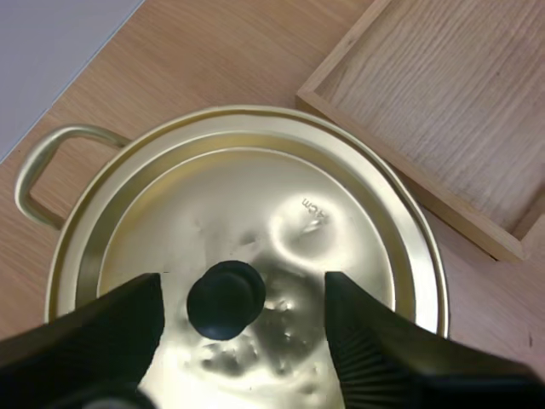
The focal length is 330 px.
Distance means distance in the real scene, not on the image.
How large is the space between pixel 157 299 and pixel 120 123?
0.544 ft

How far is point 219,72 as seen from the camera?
0.773 ft

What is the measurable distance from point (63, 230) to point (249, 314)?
96 millimetres

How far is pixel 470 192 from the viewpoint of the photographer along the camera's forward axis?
0.659 feet

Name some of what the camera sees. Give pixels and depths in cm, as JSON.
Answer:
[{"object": "black knob", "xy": [226, 298], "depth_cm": 11.4}, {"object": "lid", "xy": [341, 221], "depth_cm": 14.4}]

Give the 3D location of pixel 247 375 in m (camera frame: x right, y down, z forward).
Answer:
(-0.013, 0.070, 0.135)

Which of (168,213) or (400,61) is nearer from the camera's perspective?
(168,213)

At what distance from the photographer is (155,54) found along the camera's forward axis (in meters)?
0.242

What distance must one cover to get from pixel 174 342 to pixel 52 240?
0.487 ft

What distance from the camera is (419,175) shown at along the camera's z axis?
189mm

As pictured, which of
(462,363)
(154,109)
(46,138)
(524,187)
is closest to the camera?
(462,363)

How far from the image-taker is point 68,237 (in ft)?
0.489

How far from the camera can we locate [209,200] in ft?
0.493

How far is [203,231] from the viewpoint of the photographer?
5.76 inches

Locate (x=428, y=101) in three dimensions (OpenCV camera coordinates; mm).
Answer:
(96, -65, 211)

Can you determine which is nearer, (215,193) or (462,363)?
(462,363)

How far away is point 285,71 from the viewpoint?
0.759ft

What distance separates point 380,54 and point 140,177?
170 millimetres
